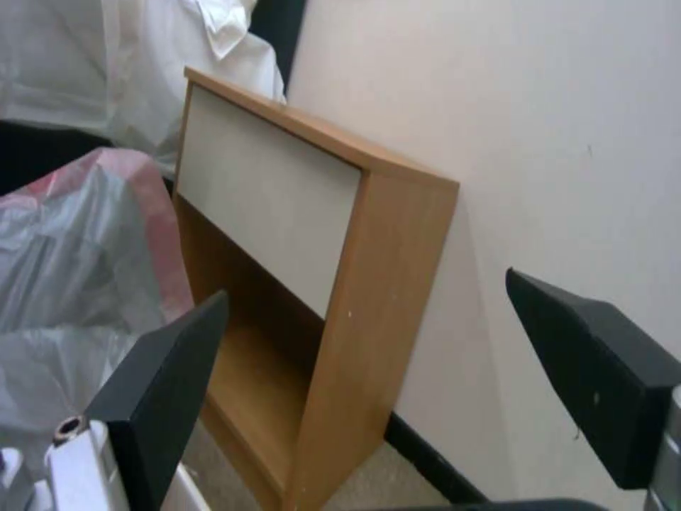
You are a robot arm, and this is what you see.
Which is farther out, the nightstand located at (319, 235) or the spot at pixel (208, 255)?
spot at pixel (208, 255)
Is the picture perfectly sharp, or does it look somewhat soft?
The picture looks somewhat soft, with little fine detail.
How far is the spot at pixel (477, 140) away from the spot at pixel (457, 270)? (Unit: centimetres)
18.6
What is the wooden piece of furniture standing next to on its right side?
It is standing next to a pale, plain wall.
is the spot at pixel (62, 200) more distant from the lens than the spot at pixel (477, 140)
no
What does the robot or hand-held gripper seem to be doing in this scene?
Possibly approaching a piece of furniture
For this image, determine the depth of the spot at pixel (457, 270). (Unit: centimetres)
66.4
